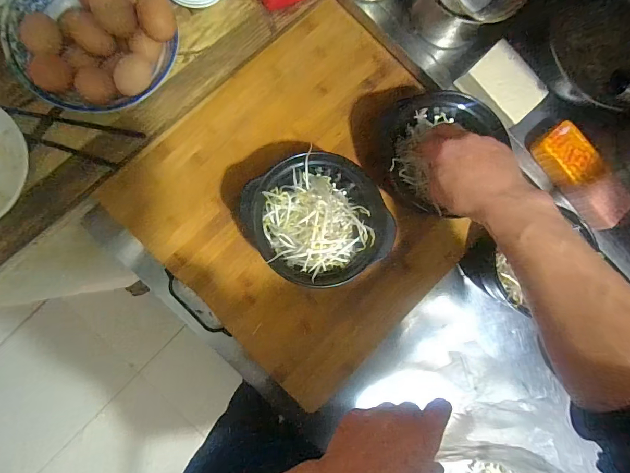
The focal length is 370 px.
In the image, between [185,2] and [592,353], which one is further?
[185,2]

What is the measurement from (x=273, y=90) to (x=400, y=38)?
0.219 m

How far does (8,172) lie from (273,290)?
37.0cm

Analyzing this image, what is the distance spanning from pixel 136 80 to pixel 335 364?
46.8cm

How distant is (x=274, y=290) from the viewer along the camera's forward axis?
532 millimetres

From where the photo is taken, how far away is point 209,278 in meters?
0.522

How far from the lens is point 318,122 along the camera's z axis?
0.562m

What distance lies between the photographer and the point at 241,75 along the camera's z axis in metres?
0.549

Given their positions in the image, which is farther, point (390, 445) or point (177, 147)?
point (177, 147)

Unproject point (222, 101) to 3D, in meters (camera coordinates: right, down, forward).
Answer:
(-0.136, -0.197, 0.541)

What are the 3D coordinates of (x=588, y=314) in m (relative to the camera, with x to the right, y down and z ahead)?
(0.226, 0.065, 0.313)

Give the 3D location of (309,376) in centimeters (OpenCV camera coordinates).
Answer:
(-0.9, 19.9, 52.7)

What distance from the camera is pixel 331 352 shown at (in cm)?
54.1

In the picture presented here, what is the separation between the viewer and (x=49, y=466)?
47.98 inches

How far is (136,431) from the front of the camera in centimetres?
124.1

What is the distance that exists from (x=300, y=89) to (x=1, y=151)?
1.323ft

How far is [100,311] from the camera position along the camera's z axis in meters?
1.202

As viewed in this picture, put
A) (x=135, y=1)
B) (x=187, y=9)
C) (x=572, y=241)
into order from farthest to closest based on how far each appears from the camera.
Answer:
(x=187, y=9) → (x=135, y=1) → (x=572, y=241)

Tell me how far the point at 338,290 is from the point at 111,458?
1198mm

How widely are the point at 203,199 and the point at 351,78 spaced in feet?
0.964

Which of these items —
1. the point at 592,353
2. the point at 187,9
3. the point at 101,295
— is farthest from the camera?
the point at 101,295

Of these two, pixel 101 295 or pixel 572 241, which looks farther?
pixel 101 295

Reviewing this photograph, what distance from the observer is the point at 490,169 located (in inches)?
15.10
